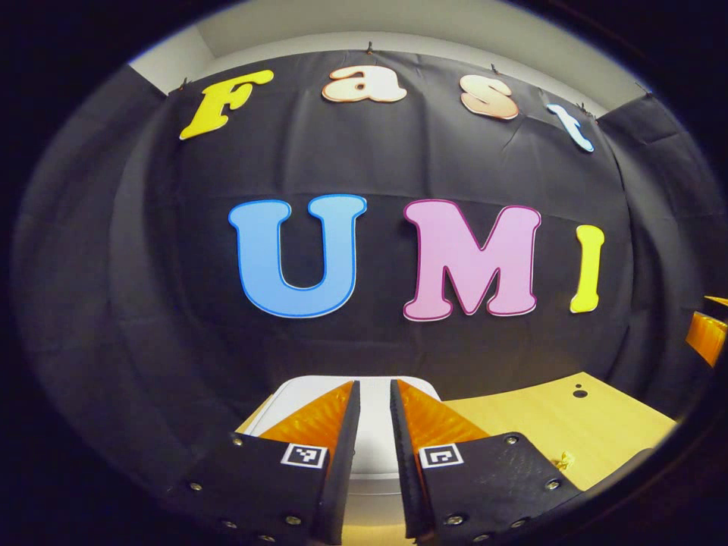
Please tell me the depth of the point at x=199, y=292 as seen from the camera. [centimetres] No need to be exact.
about 57cm
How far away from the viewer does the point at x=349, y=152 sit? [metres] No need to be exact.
about 0.51m
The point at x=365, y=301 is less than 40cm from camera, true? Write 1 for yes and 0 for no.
0
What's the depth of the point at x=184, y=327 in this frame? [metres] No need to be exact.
about 0.57m
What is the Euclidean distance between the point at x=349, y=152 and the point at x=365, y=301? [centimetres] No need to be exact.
about 41cm
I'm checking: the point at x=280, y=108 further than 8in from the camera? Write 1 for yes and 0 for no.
1
